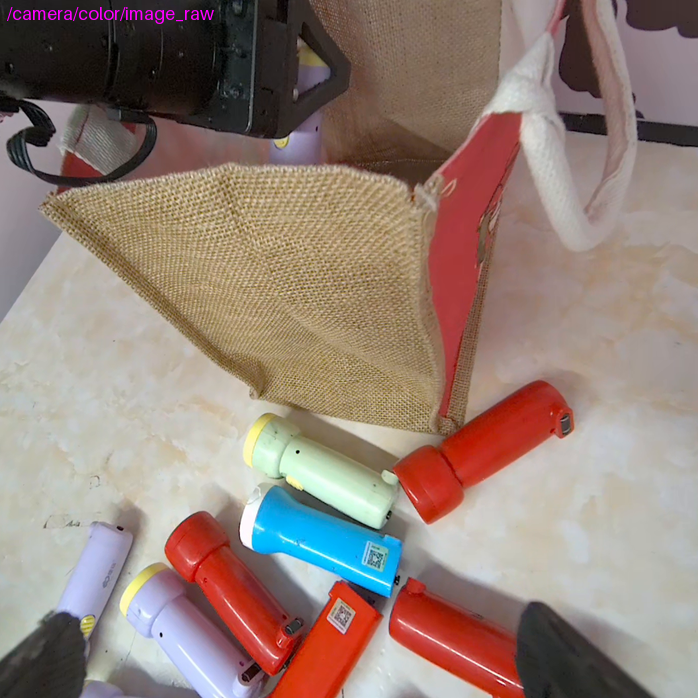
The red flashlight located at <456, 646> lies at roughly 27 cm from the camera.
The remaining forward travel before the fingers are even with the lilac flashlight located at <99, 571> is 21 cm.
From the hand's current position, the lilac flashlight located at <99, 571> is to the left.
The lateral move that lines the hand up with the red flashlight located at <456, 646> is 9 cm to the right.
